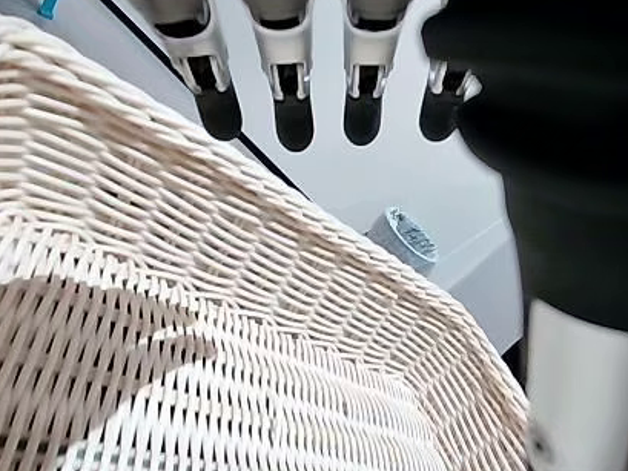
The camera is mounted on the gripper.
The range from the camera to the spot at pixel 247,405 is 21.2 cm.
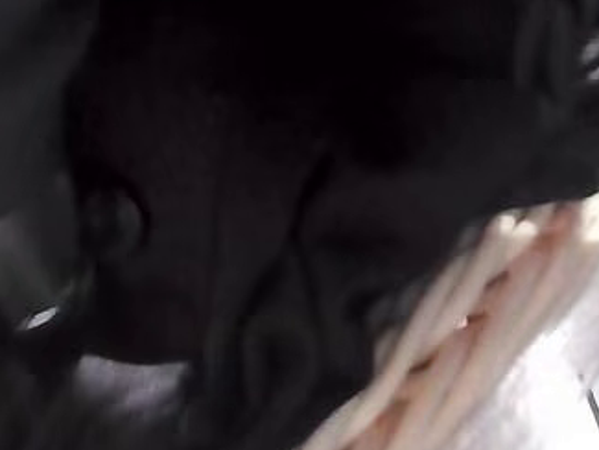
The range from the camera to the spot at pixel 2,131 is 7.3 cm.
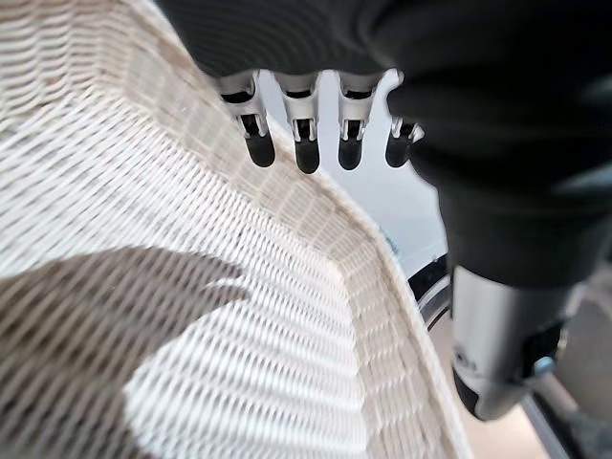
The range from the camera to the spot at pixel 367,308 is 30.7 cm.
